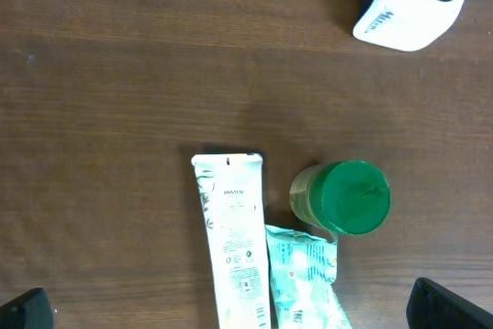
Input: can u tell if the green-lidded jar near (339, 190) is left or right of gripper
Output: Right
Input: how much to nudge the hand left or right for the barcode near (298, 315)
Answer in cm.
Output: Right by 7.8 cm
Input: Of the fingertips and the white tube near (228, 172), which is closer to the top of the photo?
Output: The white tube near (228, 172)
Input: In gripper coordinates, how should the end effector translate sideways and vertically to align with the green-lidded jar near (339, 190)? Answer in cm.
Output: Right by 10.1 cm and down by 5.8 cm
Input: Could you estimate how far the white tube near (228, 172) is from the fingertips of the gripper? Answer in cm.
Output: About 25.0 cm
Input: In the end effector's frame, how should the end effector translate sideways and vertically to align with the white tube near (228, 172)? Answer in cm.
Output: Right by 0.7 cm and down by 6.4 cm
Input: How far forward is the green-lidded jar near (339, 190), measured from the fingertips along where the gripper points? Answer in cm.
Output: About 18.7 cm
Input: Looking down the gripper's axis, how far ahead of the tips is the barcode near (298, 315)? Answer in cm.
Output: About 18.0 cm
